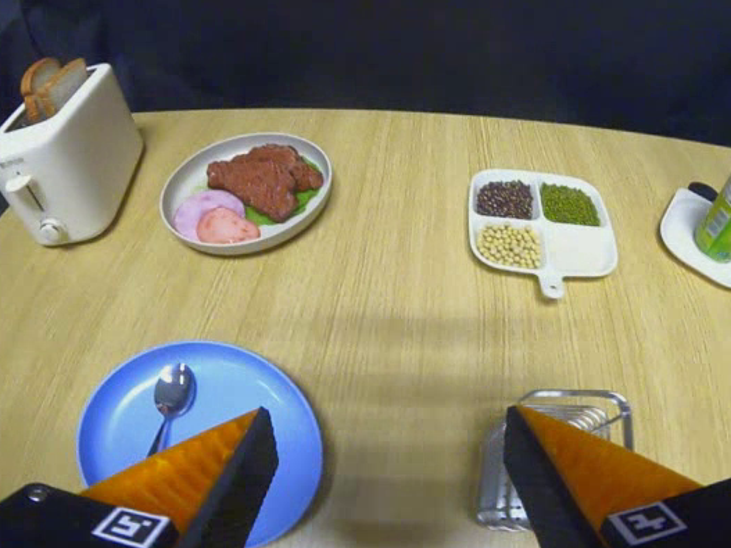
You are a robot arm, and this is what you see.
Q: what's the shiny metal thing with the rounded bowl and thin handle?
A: It's a spoon.
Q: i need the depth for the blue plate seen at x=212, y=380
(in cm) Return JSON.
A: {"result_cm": 35.1}
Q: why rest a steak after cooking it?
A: so it keeps its juices
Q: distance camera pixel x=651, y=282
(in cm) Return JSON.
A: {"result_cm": 38.9}
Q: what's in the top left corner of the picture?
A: It's a white toaster with bread slices sticking out.
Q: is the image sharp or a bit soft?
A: a bit soft
